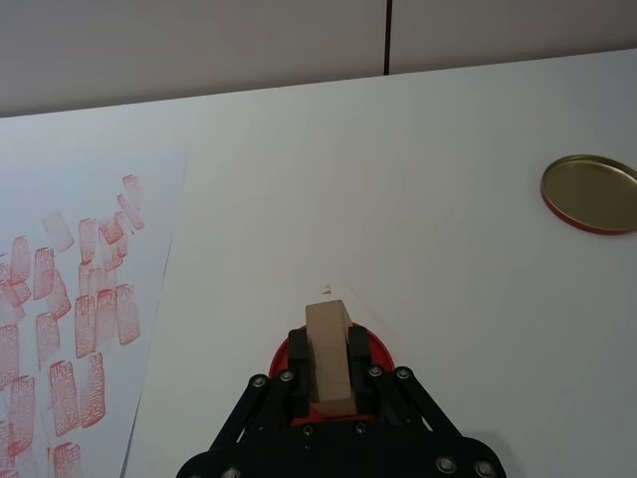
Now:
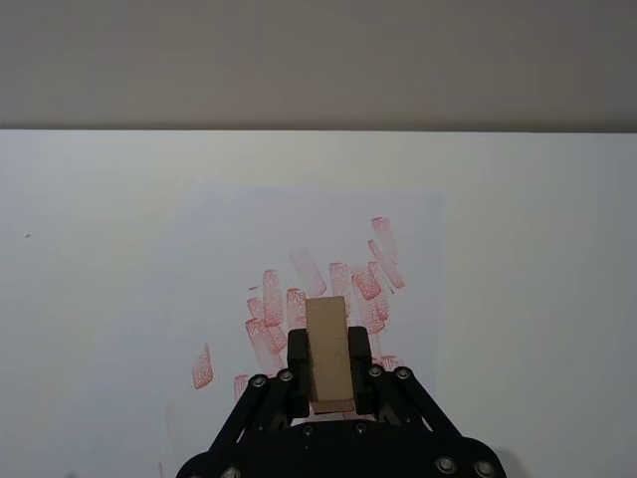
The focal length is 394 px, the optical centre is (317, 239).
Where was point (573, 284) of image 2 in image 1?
[281, 201]
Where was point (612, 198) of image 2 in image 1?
[318, 132]
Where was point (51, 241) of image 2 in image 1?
out of view
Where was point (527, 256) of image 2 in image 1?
[248, 186]
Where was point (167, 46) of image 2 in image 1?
out of view
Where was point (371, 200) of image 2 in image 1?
[124, 161]
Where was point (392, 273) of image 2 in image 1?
[135, 218]
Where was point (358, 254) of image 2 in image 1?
[107, 208]
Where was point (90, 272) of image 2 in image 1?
out of view
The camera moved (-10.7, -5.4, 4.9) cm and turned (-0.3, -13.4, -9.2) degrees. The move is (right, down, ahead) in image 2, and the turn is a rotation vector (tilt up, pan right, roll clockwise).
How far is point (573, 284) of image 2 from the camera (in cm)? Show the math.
In image 1: (281, 201)
Lens distortion: small
With the camera's turn undone = (281, 201) rotated by (0.3, 13.4, 9.2) degrees = (380, 201)
Parallax in x = 380 - 573 = -193 px
Pixels from centre = 380 - 317 = 63 px
Depth = (focal length × move right - pixels from centre × move ahead) / parallax = (394 × (-10.7) - 63 × 4.9) / (-193) = (-4215.8 - 308.7) / (-193) = -4524.5 / (-193) = 23.4 cm
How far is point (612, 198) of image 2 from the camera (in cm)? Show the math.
In image 1: (318, 132)
Lens distortion: small
With the camera's turn undone = (318, 132) rotated by (0.3, 13.4, 9.2) degrees = (430, 135)
Parallax in x = 430 - 612 = -182 px
Pixels from centre = 430 - 317 = 113 px
Depth = (focal length × move right - pixels from centre × move ahead) / parallax = (394 × (-10.7) - 113 × 4.9) / (-182) = (-4215.8 - 553.7) / (-182) = -4769.5 / (-182) = 26.2 cm
